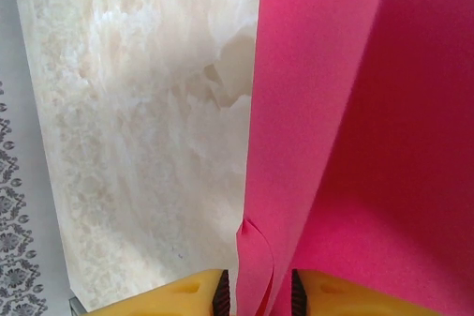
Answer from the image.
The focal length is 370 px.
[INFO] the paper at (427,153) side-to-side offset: Right 4.0 centimeters.
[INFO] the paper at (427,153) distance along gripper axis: 1.0 centimeters.
